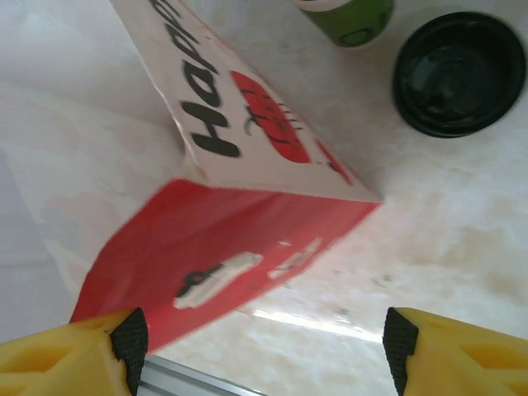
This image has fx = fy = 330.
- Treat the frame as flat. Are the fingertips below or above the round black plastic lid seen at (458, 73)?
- The fingertips appear below the round black plastic lid seen at (458, 73) in the frame.
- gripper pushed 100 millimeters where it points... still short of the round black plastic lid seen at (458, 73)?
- yes
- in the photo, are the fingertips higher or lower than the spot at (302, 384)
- The fingertips are higher in the photo.
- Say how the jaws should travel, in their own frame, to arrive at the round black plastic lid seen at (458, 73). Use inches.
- It's 6.0 inches to the right, 2.1 inches up and 7.9 inches forward.
